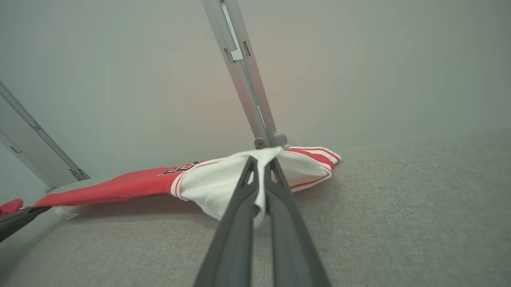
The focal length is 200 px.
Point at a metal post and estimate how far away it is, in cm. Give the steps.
Location: (244, 79)
Endpoints: (231, 77), (257, 67)
Size in pixels = √((257 − 231)² + (77 − 67)²) = 28 px
Real size ≈ 7.3 cm
Depth = focal length × real size ÷ size in pixels = 200 × 7.3 ÷ 28 = 52.1 cm
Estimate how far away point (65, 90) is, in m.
0.654
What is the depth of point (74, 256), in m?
0.232
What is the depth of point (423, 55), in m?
0.393
